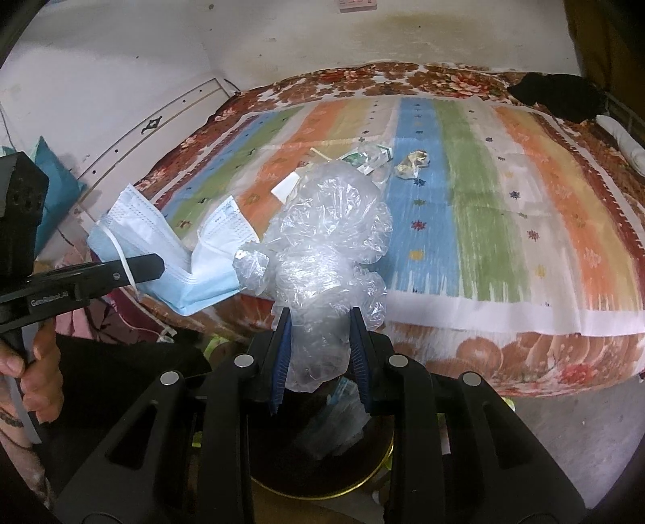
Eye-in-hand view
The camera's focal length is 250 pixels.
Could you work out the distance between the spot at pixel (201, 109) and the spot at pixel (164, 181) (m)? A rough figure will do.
0.69 m
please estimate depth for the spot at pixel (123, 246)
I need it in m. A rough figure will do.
0.13 m
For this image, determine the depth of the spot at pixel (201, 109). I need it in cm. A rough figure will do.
112 cm
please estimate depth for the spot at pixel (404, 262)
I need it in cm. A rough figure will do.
31 cm
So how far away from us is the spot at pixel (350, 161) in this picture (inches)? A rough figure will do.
18 in
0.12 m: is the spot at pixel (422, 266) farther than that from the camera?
yes
